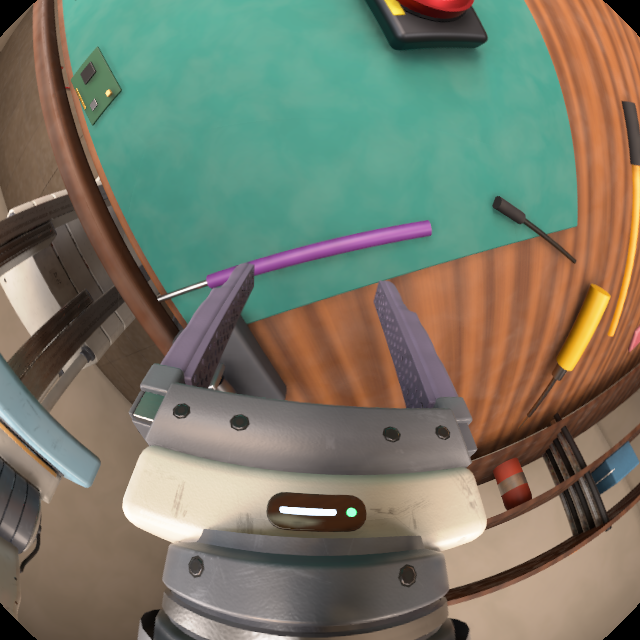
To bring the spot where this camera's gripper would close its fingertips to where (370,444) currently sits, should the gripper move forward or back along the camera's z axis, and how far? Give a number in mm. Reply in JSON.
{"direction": "back", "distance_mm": 111}

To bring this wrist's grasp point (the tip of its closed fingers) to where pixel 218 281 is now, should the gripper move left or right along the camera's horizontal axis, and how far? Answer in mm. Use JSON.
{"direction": "left", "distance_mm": 97}

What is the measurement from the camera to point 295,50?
0.411 ft

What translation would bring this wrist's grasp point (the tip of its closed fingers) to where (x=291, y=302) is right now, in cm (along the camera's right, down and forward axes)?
(-2.6, 0.7, 9.2)

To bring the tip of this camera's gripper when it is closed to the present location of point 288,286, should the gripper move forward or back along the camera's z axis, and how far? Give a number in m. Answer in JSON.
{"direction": "forward", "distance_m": 0.082}

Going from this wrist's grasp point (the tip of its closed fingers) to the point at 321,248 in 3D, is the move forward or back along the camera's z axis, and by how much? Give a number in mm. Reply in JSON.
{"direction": "forward", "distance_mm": 54}

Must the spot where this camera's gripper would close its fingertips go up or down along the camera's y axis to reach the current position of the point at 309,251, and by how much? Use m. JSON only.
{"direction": "up", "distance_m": 0.036}

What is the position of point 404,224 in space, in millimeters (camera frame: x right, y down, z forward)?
(76, -85, 211)

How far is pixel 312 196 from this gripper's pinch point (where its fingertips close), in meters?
0.09

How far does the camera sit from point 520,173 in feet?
0.56

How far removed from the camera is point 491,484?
1.14m

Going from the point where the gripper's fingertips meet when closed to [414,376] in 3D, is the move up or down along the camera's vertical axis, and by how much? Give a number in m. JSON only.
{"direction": "down", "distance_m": 0.047}

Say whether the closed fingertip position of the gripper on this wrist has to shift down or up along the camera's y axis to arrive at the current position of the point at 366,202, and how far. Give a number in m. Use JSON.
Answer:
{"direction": "up", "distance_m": 0.076}

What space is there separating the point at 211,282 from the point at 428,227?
212 millimetres

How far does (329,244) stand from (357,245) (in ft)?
0.08

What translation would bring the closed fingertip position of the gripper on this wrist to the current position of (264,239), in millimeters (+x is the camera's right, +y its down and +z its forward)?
(-48, -49, 56)

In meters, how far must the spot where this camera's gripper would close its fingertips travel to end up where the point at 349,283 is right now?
0.09

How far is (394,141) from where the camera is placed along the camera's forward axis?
0.562ft

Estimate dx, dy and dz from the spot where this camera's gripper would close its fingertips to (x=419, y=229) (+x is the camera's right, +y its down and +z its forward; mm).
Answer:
(91, -56, 41)
